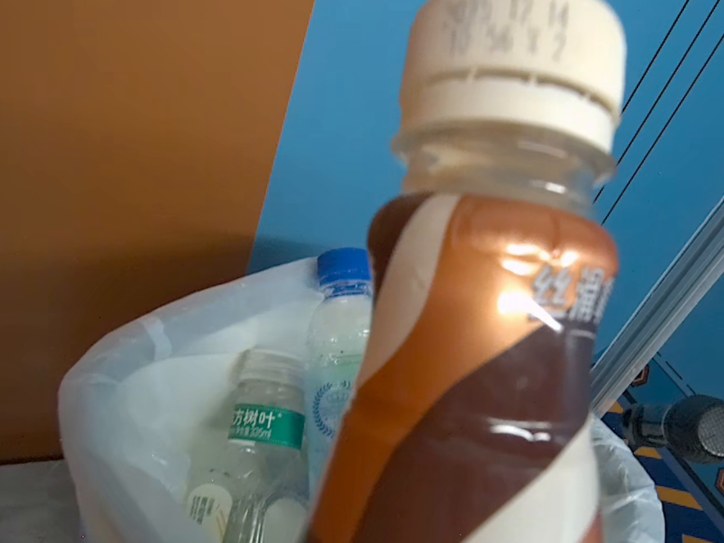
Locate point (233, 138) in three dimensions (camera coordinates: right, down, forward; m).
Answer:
(-0.088, -0.085, 0.419)

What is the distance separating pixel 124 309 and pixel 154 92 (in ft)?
0.553

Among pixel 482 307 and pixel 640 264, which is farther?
pixel 640 264

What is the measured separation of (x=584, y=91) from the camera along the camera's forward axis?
2.88 inches

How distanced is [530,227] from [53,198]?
40.1 centimetres

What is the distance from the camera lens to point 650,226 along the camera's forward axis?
65.3cm

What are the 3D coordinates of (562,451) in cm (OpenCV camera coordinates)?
(2.5, 2.1, 6.5)

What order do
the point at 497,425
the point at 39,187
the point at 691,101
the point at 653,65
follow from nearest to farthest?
the point at 497,425 < the point at 39,187 < the point at 653,65 < the point at 691,101

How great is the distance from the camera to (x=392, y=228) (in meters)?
0.076

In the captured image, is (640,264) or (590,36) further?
(640,264)

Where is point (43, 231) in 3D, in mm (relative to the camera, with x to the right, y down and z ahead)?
(-214, -22, 411)

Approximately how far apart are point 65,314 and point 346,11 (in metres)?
0.297

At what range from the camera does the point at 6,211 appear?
395 millimetres

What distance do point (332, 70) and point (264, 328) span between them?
0.191 meters

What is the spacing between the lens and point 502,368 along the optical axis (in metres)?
0.066

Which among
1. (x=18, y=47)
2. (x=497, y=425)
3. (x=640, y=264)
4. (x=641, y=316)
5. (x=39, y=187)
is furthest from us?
(x=641, y=316)

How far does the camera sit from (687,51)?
51.2 cm

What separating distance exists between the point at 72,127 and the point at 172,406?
0.193m

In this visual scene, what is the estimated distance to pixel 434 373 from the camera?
6.7cm

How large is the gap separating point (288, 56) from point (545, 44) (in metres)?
0.349

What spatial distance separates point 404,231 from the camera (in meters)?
0.074

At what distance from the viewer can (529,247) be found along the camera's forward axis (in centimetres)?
6.8

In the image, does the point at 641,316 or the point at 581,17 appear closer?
the point at 581,17
